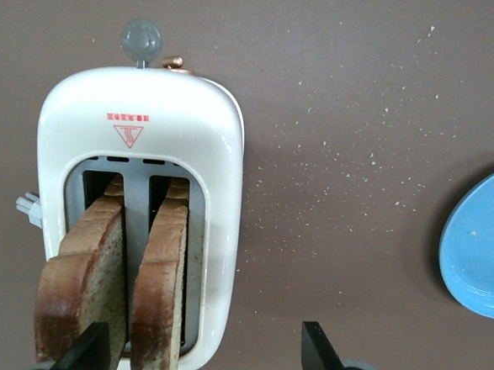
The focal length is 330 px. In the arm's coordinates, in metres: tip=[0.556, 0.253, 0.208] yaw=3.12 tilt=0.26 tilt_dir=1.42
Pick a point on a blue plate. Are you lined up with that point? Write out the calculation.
Blue plate: pixel (466, 245)
Where the gripper would land: (214, 272)
Error right in the picture ≈ 0.278 m
Error up in the picture ≈ -0.060 m (measured parallel to the ground, though from here the point appears above the landing spot)
Picture right, in the arm's axes = (cos(yaw), sin(yaw)) = (cos(3.12), sin(3.12)) = (-1.000, 0.022)
Picture up, in the arm's axes = (-sin(yaw), cos(yaw)) = (-0.022, -1.000)
Move = error right × picture right + error up × picture up = 0.278 × (-1.000, 0.022) + (-0.060) × (-0.022, -1.000) = (-0.277, 0.066) m
Target = tip + move = (0.556, 0.253) + (-0.277, 0.066) = (0.279, 0.319) m
Length of the move = √((-0.277)² + 0.066²) = 0.285 m
Lined up (within 0.02 m)? 0.285 ≥ 0.02, so no
